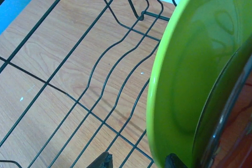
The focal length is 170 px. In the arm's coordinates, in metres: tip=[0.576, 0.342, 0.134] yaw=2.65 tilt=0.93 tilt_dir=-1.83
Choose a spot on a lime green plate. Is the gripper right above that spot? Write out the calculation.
Lime green plate: pixel (203, 68)
Where the gripper would land: (170, 167)
Gap right in the picture ≈ 0.041 m
Gap up in the picture ≈ 0.055 m
Picture right, in the arm's axes = (cos(yaw), sin(yaw)) = (cos(2.65), sin(2.65)) = (-0.882, 0.472)
Picture up, in the arm's axes = (-sin(yaw), cos(yaw)) = (-0.472, -0.882)
Move = gap right × picture right + gap up × picture up = 0.041 × (-0.882, 0.472) + 0.055 × (-0.472, -0.882) = (-0.062, -0.029) m
Goal = tip + move = (0.576, 0.342) + (-0.062, -0.029) = (0.514, 0.313) m
Distance to move = √((-0.062)² + (-0.029)²) = 0.068 m
Lined up (within 0.02 m)? 0.068 ≥ 0.02, so no
